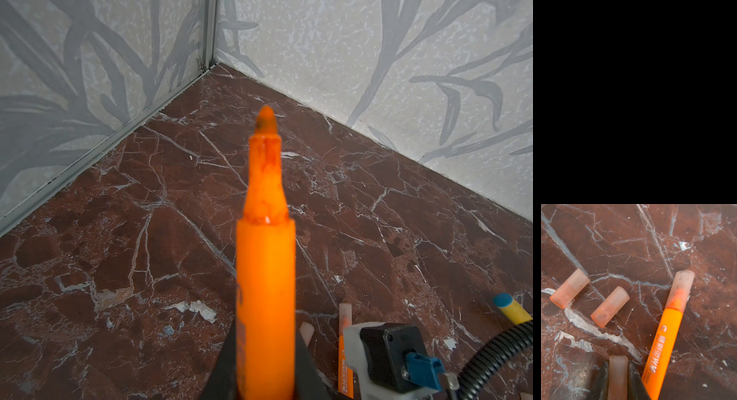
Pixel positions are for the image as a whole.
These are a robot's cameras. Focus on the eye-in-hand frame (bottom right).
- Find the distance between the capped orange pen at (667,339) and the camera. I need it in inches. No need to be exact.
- Close to 4 inches.
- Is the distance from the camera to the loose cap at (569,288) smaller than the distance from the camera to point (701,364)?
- Yes
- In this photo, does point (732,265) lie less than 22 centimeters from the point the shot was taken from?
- Yes
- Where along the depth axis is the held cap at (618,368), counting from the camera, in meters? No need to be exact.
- 0.09 meters from the camera.
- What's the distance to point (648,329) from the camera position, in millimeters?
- About 106 millimeters from the camera.
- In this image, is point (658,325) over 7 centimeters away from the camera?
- Yes
